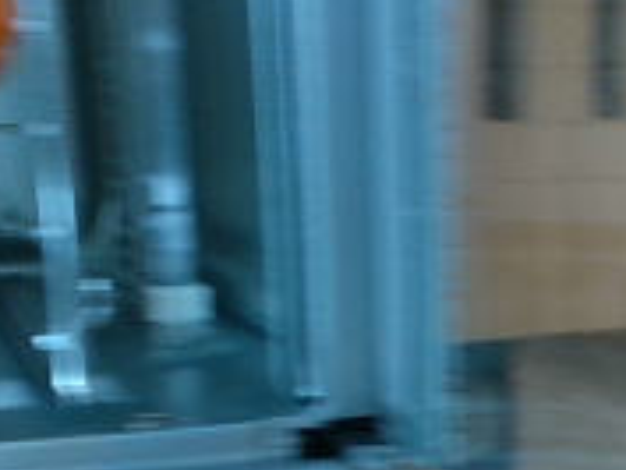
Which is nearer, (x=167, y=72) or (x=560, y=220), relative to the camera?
(x=560, y=220)

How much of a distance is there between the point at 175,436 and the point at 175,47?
14.2 centimetres

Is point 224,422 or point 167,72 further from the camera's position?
point 167,72

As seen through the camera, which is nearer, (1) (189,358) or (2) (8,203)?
(1) (189,358)

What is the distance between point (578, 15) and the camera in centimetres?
21.7

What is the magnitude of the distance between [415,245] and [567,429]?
4.19 inches

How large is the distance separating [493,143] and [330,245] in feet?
0.126

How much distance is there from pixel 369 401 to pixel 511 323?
3.5 cm

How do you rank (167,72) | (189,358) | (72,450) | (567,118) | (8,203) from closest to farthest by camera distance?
(72,450) < (567,118) < (189,358) < (167,72) < (8,203)

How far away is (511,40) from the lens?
214 mm

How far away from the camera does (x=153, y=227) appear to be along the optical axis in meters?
0.313

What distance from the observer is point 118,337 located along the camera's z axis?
0.282 metres

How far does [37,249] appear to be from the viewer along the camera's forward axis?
398mm

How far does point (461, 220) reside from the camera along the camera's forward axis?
0.709 ft

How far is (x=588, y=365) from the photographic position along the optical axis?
27.2cm

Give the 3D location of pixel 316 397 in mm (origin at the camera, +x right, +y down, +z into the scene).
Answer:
(1, 33, 216)

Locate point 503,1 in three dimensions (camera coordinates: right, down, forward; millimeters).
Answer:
(37, -45, 212)

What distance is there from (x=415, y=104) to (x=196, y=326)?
4.83 inches

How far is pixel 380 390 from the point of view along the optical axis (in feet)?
0.698

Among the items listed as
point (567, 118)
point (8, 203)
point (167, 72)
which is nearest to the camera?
point (567, 118)

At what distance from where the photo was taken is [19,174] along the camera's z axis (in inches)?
15.54

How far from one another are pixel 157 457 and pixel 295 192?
5.8 centimetres

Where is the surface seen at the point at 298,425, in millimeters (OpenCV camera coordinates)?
(-3, 38, 211)
